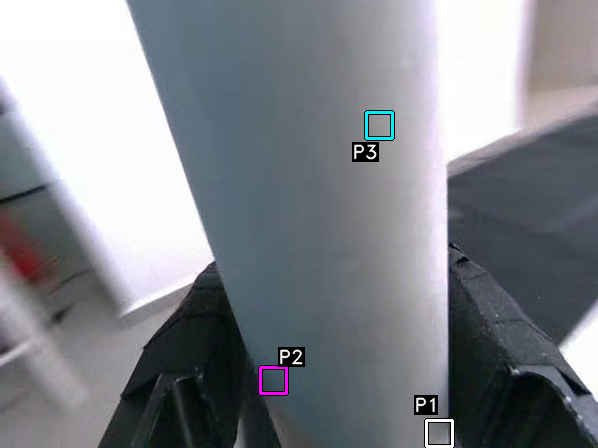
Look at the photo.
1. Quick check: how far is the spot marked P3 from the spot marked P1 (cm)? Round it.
approximately 6cm
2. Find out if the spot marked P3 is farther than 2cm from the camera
yes
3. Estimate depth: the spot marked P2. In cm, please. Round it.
approximately 7cm
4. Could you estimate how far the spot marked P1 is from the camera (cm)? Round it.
approximately 7cm
